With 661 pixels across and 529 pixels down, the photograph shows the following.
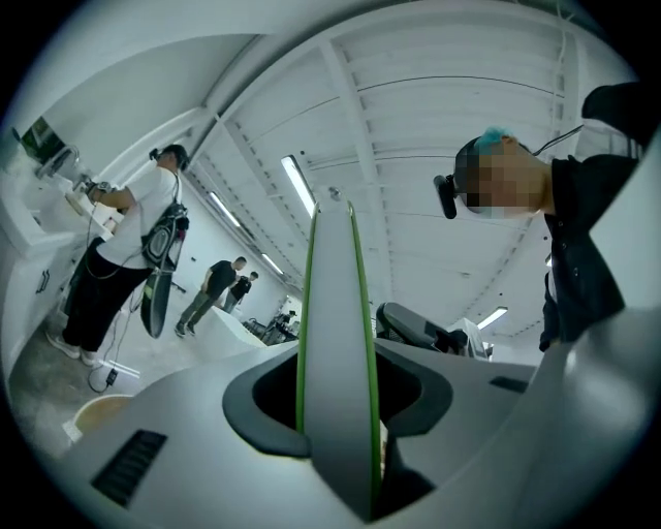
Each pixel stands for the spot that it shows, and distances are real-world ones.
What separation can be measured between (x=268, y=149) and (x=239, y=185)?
152.7 centimetres

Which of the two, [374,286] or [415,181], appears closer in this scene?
[415,181]

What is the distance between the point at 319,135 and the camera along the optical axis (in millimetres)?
1509

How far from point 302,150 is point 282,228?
7.208 feet

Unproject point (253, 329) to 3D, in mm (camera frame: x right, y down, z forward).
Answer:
(-2655, 2207, 4560)

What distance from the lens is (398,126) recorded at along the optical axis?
1.12 metres

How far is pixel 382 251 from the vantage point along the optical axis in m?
2.39

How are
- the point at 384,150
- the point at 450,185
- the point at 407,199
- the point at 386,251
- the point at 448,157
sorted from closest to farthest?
the point at 450,185, the point at 448,157, the point at 384,150, the point at 407,199, the point at 386,251

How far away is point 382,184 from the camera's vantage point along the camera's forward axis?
4.978 ft

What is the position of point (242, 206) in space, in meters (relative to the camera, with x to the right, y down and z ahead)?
(-2.418, -1.482, 3.614)

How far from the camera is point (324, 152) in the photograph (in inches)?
65.82

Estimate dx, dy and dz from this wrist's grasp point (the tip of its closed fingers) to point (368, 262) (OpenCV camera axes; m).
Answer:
(0.704, -0.040, 3.085)

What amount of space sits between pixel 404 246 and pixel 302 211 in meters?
1.92

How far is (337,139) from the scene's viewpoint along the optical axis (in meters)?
1.48

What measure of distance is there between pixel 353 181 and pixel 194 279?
5270mm

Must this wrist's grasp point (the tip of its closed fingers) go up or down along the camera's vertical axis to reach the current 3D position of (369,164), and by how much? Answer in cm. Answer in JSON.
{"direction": "up", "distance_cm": 104.9}

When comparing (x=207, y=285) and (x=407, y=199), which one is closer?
(x=407, y=199)

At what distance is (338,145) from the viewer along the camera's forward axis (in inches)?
60.08

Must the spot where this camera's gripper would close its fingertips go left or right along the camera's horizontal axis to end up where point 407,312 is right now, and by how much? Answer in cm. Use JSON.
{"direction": "right", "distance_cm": 8.7}

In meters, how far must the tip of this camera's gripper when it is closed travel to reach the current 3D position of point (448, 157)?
1.81

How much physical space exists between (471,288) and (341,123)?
10.736 feet

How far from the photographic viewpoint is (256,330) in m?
4.60

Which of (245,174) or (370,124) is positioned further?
(245,174)

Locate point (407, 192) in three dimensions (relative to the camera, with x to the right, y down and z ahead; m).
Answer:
(0.860, -0.818, 1.637)

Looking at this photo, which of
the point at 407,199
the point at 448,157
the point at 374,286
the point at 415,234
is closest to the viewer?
the point at 448,157

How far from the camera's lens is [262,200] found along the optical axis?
10.037 feet

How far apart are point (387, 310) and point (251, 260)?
234.29 inches
